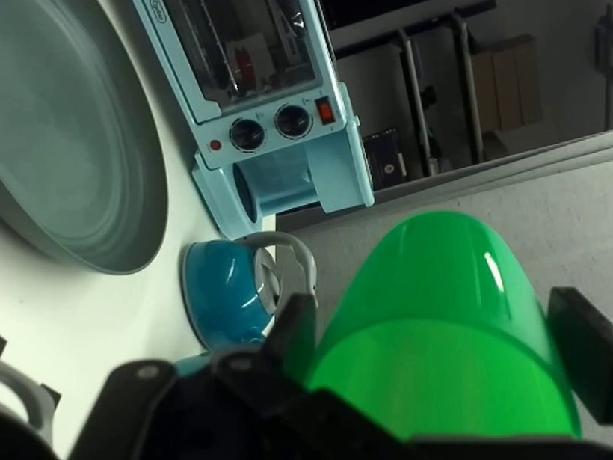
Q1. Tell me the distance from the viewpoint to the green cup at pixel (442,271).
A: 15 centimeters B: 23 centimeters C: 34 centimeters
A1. A: 15 centimeters

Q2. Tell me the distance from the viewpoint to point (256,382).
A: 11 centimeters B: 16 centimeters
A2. A: 11 centimeters

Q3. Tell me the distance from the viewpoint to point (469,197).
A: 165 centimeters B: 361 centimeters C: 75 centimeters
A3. A: 165 centimeters

